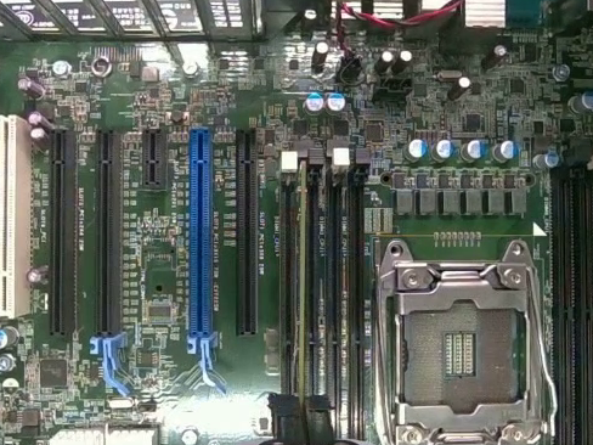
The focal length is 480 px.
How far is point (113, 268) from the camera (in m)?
0.213
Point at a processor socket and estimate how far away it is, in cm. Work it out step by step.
Location: (459, 350)
Opposite edges: (373, 353), (546, 353)
Size in pixels = 546 - 373 = 173 px
True size ~ 7.8 cm
Depth = focal length * true size / size in pixels = 480 * 7.8 / 173 = 21.6 cm
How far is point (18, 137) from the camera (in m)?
0.203
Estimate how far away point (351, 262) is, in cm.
21.5
